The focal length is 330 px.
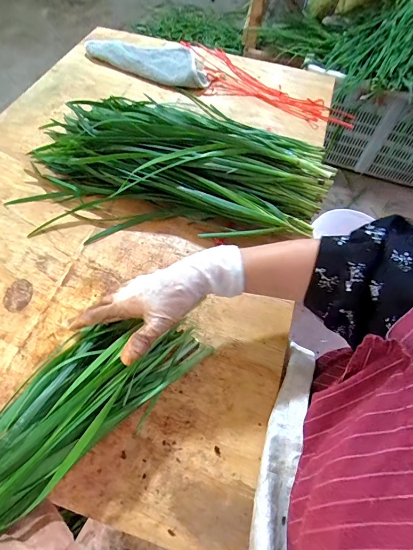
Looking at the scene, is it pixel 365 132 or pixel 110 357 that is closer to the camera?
pixel 110 357

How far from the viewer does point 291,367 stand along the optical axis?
396 mm

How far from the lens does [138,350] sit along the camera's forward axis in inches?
12.34

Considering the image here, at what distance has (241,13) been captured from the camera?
1.800m

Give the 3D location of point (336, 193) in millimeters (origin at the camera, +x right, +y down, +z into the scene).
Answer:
(534, -335, 1358)

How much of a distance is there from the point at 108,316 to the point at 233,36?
1911 mm

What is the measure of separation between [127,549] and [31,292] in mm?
320

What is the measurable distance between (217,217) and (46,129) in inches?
14.98

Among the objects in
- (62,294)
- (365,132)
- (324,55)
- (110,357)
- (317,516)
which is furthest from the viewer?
(365,132)

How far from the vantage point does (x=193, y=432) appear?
36.0 cm

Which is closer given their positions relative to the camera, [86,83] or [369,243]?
[369,243]

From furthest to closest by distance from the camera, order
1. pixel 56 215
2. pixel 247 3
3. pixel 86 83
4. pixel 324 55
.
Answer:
1. pixel 247 3
2. pixel 324 55
3. pixel 86 83
4. pixel 56 215

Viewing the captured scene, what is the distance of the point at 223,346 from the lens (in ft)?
1.356

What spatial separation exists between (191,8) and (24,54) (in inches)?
42.91

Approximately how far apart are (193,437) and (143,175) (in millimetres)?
366

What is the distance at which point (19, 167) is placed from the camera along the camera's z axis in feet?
1.836

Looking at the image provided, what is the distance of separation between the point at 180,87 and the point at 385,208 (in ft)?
3.937

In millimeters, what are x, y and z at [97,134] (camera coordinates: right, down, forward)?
(-176, -227, 529)

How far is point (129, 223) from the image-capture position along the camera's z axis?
50.8 cm

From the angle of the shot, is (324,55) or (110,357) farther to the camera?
(324,55)

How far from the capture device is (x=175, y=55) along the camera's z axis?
0.760 m

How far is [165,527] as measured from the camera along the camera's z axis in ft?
1.038

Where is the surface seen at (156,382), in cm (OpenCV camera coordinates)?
(-5.2, 11.3, 34.9)
